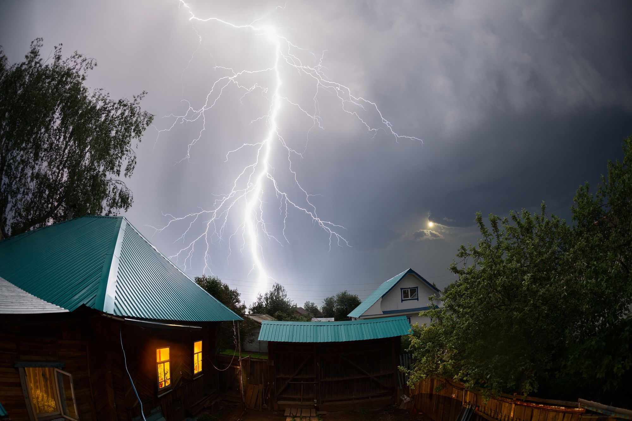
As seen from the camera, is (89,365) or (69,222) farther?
(69,222)

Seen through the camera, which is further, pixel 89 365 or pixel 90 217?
pixel 90 217

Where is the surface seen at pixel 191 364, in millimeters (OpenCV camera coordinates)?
(-4194, 5185, 10383)

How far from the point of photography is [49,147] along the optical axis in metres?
17.2

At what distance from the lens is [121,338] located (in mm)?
6738

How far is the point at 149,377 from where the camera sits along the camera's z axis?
26.7ft

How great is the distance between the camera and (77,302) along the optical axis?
20.6 feet

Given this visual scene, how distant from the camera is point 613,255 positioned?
6.52 m

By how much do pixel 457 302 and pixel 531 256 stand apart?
2044mm

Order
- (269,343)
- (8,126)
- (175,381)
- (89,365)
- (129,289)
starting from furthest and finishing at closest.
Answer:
1. (8,126)
2. (269,343)
3. (175,381)
4. (129,289)
5. (89,365)

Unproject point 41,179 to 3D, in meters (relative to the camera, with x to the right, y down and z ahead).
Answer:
(-14.95, -1.71, 16.88)

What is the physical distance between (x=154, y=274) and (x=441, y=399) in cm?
995

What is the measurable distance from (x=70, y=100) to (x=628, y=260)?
970 inches

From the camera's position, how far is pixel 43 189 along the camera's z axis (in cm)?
1706

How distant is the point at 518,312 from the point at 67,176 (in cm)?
2180

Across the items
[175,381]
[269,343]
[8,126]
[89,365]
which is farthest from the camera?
[8,126]

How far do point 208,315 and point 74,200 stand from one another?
1254 cm

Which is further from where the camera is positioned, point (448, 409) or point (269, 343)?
point (269, 343)

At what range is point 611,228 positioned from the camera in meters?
7.38

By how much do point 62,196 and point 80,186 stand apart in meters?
1.05

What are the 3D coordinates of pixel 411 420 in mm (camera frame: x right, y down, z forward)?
(3144, 6945, 10211)

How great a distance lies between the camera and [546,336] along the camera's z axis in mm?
6930

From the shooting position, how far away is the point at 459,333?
752cm
